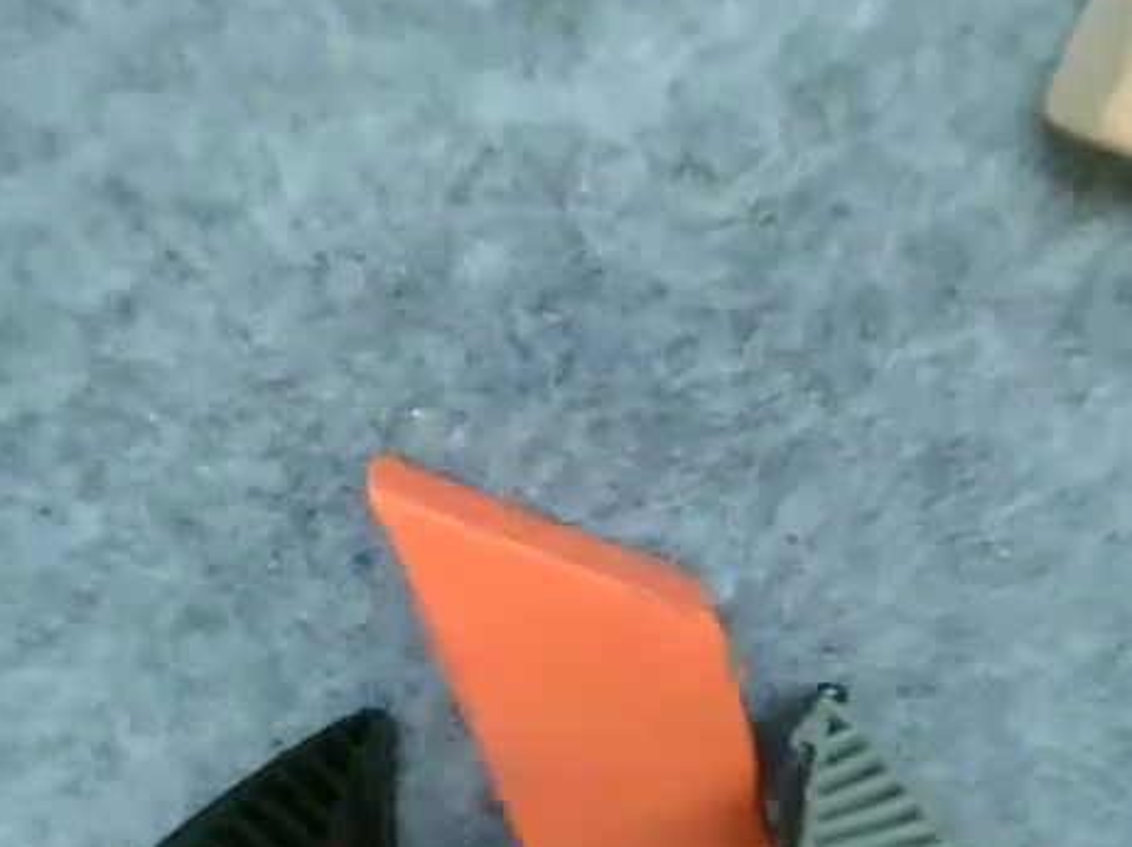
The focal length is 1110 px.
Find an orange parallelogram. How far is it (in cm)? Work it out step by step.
Location: (580, 651)
Edge pixels: (479, 745), (725, 639)
Apparent size = sqrt((725 - 479)**2 + (745 - 639)**2) = 268 px
Physical size ~ 2.5 cm
Distance = focal length * physical size / apparent size = 1110 * 2.5 / 268 = 10.4 cm
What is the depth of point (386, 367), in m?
0.096
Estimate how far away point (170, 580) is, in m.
0.105
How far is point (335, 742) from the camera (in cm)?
11.3
